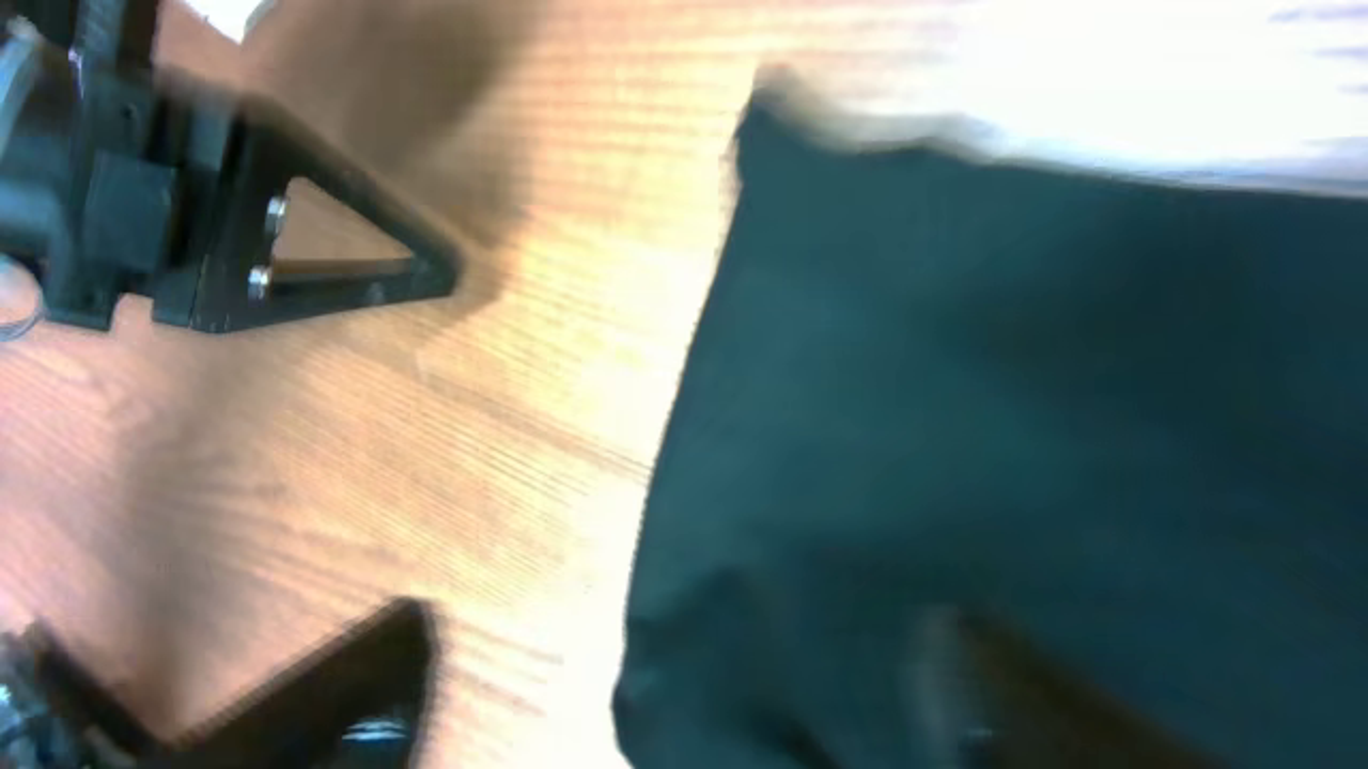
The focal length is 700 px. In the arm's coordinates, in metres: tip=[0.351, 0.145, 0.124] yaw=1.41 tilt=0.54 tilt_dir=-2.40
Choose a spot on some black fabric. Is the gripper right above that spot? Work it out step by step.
Black fabric: pixel (1018, 419)
Spot straight below the gripper: (861, 455)
Error right in the image ≈ 0.043 m
Error up in the image ≈ 0.015 m
Image right, in the arm's axes = (cos(yaw), sin(yaw)) = (cos(1.41), sin(1.41)) = (0.160, 0.987)
Image up, in the arm's axes = (-sin(yaw), cos(yaw)) = (-0.987, 0.160)
Move = error right * image right + error up * image up = 0.043 * (0.160, 0.987) + 0.015 * (-0.987, 0.160) = (-0.008, 0.045) m
Target = tip + move = (0.351, 0.145) + (-0.008, 0.045) = (0.343, 0.190) m
Length of the move = sqrt((-0.008)^2 + 0.045^2) = 0.046 m
Lined up (within 0.02 m)? 0.046 >= 0.02, so no
